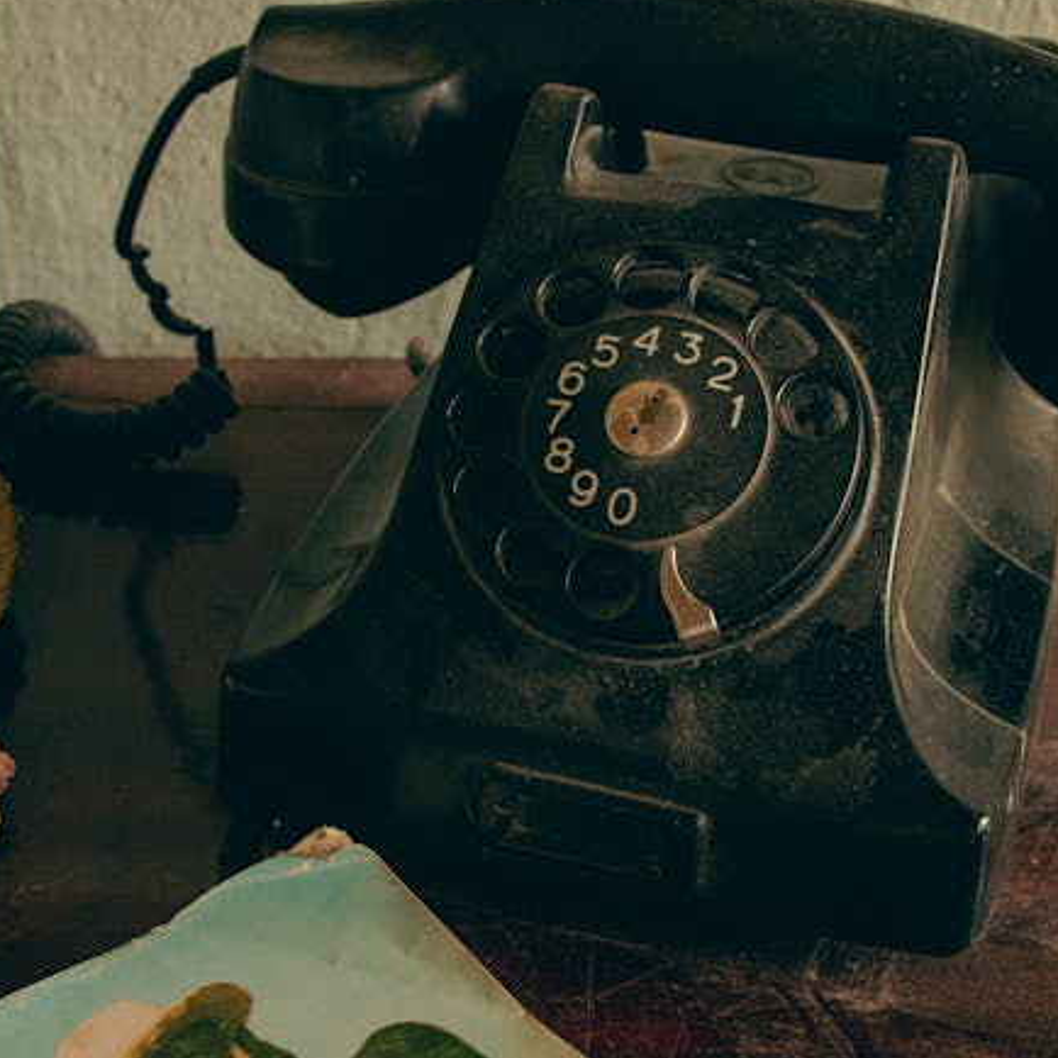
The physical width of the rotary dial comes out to 3 in.
